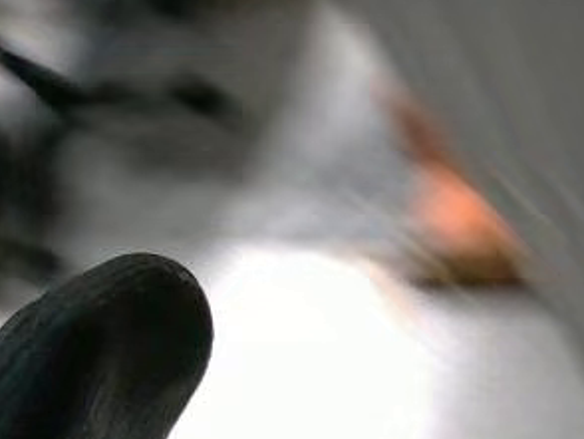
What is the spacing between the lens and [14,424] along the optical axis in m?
0.067

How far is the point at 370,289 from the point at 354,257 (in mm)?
50

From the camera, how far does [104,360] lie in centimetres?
7.8

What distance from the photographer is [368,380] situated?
885 millimetres

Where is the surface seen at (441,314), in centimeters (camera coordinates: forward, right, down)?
(87.7, 16.5, 10.5)

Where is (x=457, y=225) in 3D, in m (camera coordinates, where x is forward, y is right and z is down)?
(0.845, 0.176, 0.007)

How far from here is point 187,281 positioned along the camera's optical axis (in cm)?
10.1

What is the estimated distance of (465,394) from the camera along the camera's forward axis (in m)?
0.824

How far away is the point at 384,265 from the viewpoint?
943 mm

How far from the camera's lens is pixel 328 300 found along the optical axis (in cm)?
95.8

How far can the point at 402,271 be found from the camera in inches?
36.42

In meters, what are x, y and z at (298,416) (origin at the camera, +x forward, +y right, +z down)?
(0.907, 0.009, 0.221)

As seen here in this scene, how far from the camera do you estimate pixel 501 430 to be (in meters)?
0.791

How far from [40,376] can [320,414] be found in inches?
33.42
